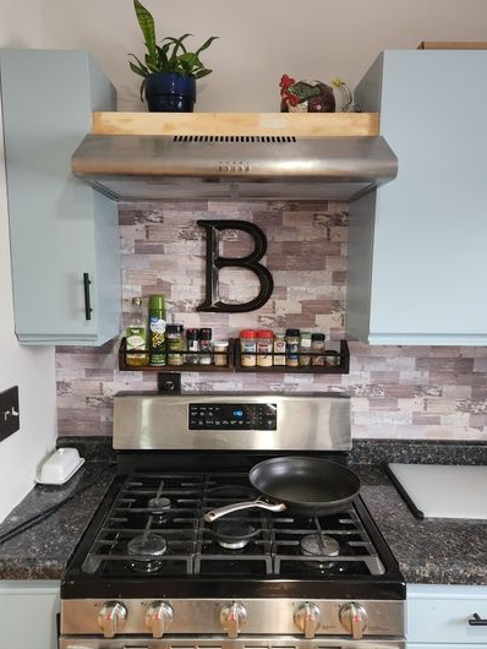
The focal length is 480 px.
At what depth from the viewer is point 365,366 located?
174 cm

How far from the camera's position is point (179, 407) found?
5.41 feet

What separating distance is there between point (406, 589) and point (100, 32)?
6.26 feet

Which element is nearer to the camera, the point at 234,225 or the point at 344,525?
the point at 344,525

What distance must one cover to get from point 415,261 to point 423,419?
0.66 m

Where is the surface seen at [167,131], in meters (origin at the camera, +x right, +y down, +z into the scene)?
(-0.21, -0.54, 1.37)

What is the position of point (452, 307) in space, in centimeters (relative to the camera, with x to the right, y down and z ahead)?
(61, -5, 141)

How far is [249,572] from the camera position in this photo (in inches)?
44.2

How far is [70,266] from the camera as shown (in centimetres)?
139

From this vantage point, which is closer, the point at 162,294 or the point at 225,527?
the point at 225,527

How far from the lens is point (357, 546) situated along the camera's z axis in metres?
1.25

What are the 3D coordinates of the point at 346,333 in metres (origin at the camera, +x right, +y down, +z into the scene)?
(0.36, 0.03, 1.71)

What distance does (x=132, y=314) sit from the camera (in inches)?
68.1

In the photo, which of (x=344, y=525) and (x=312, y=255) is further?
(x=312, y=255)

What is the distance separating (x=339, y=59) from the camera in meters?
1.67

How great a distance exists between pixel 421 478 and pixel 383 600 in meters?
0.60

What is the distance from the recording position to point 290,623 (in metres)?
1.08

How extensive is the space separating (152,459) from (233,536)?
52 cm

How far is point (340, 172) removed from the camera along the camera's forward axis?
119cm

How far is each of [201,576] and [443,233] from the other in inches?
43.8

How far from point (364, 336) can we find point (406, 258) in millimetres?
255
